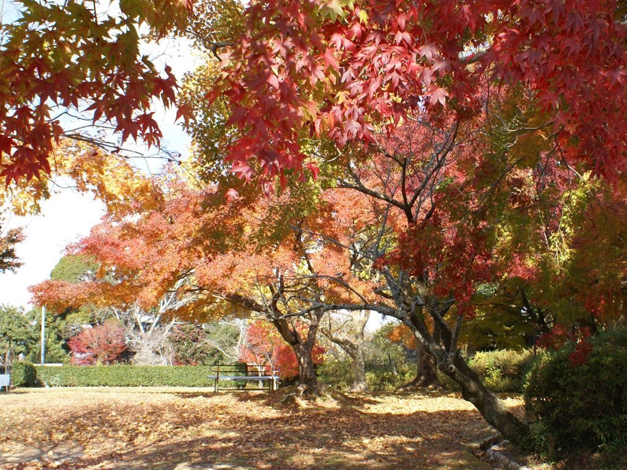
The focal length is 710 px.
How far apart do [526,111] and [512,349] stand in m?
12.9

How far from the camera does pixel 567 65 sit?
11.9ft

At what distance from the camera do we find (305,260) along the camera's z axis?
15.8 metres

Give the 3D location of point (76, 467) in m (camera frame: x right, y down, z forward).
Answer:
(-3.44, 3.39, 10.67)

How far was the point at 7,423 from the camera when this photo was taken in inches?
573

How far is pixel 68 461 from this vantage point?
11.2 m

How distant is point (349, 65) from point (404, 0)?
50 centimetres

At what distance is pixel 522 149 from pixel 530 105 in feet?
2.62

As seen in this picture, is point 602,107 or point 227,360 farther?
point 227,360

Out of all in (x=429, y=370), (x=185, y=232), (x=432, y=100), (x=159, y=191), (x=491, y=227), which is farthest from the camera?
(x=429, y=370)

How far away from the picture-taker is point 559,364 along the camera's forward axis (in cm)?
883

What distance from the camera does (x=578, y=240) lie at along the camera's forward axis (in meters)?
9.94

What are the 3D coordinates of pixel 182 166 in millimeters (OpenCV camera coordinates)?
(-2763, -1458, 15428)

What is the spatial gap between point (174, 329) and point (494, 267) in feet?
88.7

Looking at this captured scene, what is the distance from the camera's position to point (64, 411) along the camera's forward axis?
16440mm

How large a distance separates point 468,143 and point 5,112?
8.02m

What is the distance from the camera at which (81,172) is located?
968 centimetres

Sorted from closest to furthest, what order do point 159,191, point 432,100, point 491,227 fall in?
point 432,100, point 491,227, point 159,191

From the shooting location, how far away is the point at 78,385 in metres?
32.4

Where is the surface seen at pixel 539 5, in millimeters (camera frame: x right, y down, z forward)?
(1154, -1174, 3565)

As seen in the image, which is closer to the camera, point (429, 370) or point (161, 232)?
point (161, 232)

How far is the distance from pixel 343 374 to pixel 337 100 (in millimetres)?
21610

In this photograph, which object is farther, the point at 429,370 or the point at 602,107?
the point at 429,370
